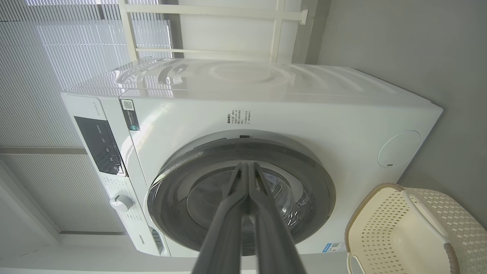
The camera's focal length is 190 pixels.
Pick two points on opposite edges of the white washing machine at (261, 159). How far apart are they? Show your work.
Actual size: about 75.9 cm
Edges: (89, 155), (408, 164)
Size in pixels = sqrt((408 - 89)^2 + (164 - 155)^2) = 319 px
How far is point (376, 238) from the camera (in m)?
0.505
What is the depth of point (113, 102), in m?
0.342
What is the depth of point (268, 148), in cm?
34.8
